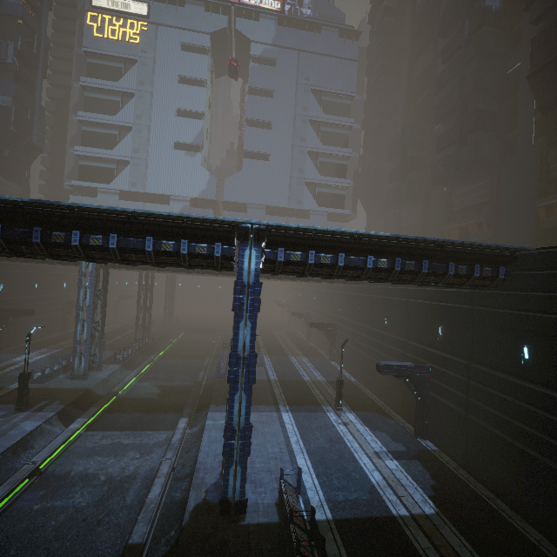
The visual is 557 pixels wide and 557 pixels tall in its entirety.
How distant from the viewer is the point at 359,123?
190ft

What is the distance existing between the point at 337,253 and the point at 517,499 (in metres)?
14.0

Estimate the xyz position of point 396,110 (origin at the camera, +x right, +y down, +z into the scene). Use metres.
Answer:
(23.17, -32.92, 54.72)

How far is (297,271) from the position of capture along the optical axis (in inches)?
499

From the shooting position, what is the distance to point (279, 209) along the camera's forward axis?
5384 centimetres

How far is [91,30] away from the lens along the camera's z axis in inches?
1896

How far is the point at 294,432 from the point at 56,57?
8782cm

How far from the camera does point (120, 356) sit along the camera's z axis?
1200 inches

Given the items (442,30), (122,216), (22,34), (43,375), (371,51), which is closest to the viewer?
(122,216)

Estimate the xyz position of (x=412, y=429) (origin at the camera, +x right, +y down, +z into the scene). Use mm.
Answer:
(9520, 10691, 19719)

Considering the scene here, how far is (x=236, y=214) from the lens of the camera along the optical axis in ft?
169

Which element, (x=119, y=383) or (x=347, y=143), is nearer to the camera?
(x=119, y=383)

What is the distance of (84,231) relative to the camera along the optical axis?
11055 millimetres

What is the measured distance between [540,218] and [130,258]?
34063 millimetres

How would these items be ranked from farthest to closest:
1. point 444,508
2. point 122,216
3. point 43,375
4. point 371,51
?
point 371,51, point 43,375, point 444,508, point 122,216

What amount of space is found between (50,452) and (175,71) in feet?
192

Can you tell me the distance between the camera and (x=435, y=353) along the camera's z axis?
18234mm

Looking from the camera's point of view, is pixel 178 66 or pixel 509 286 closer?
pixel 509 286

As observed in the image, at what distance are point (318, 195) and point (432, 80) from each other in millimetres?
24287

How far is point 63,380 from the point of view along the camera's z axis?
79.6ft

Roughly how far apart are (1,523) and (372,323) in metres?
26.7

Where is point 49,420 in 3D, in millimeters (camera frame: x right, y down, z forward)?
(-14848, 9213, 18031)

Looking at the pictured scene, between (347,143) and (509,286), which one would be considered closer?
(509,286)
